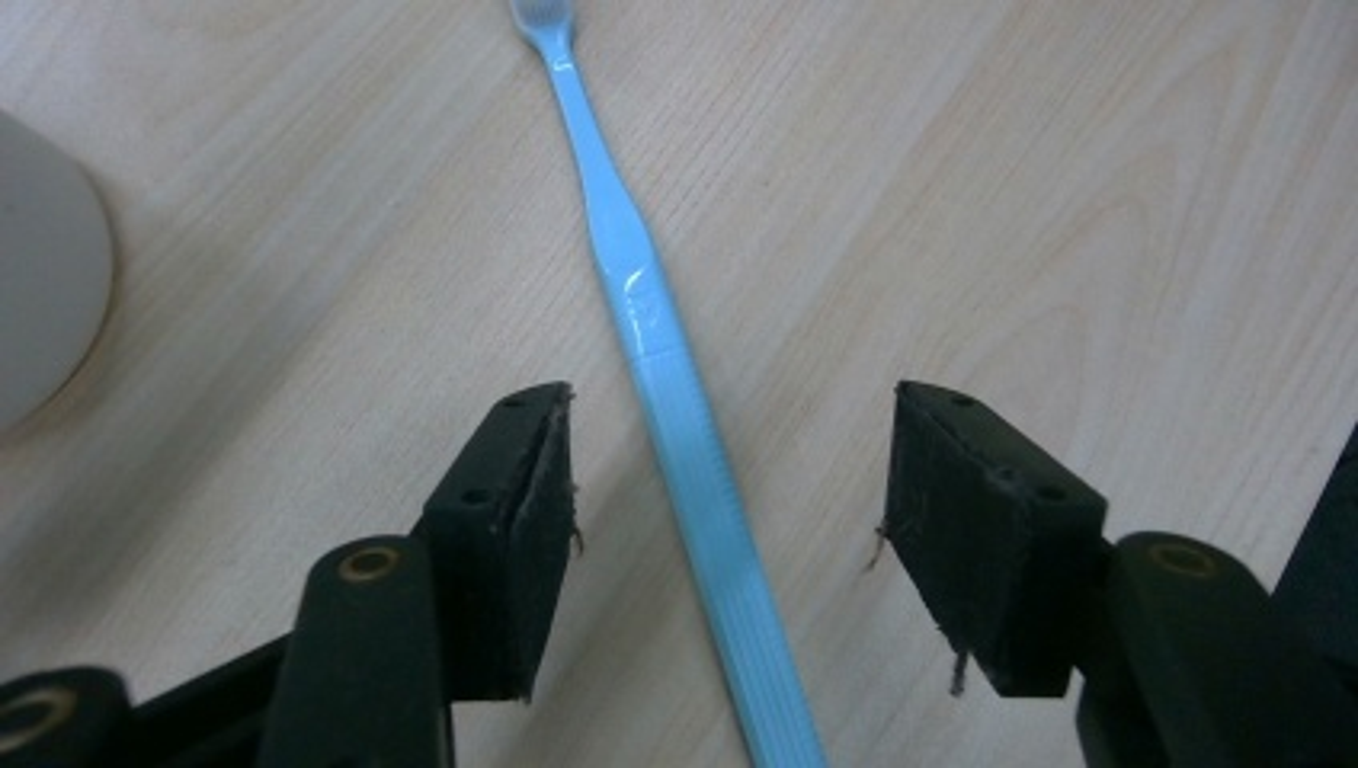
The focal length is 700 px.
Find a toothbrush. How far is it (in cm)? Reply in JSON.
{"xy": [760, 680], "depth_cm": 12.5}
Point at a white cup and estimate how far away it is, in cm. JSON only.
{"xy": [52, 228], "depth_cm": 11.7}
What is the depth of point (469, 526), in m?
0.068
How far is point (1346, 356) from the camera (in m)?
0.150
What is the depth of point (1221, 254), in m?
0.152
